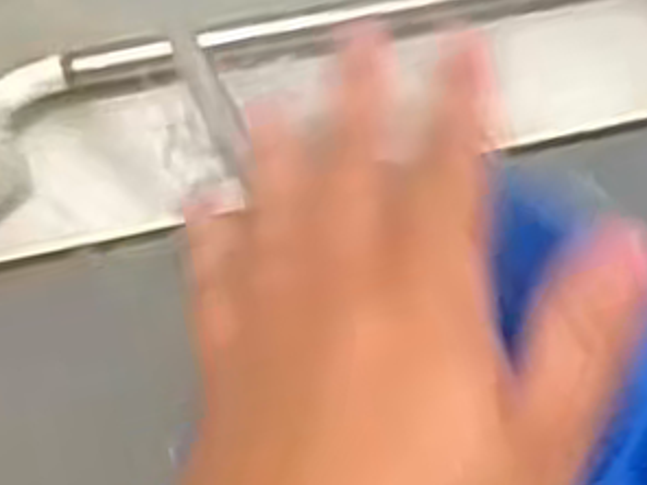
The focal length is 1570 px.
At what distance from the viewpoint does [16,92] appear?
0.662 meters

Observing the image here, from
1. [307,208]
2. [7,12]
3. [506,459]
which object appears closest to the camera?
[506,459]

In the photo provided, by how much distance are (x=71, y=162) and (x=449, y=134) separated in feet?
0.985

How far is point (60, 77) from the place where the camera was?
674 millimetres

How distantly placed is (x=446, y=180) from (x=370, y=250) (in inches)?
1.10

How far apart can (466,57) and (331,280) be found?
0.246 feet

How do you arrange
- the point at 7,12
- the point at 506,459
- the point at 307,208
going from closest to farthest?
the point at 506,459 → the point at 307,208 → the point at 7,12

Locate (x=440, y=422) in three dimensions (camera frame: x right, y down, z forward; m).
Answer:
(0.027, 0.041, 0.359)

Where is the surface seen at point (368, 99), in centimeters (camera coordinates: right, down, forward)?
(1.2, -3.8, 42.2)

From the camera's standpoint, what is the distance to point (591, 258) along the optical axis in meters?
0.378

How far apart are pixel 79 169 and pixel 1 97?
44 mm

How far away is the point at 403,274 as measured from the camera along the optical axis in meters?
0.382

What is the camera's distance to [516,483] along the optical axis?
36.4 centimetres

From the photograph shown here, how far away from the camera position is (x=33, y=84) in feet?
2.193

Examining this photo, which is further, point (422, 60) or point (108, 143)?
point (108, 143)

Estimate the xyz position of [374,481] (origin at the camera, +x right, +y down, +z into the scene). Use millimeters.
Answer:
(12, 53, 355)

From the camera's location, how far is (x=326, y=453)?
1.165 feet

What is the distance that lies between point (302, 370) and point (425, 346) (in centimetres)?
3.0

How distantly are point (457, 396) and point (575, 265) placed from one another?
0.047 m

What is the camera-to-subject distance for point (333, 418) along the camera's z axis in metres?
0.359

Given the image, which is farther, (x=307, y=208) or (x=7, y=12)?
(x=7, y=12)

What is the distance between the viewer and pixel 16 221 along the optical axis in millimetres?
665

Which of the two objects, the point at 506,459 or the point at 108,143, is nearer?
the point at 506,459
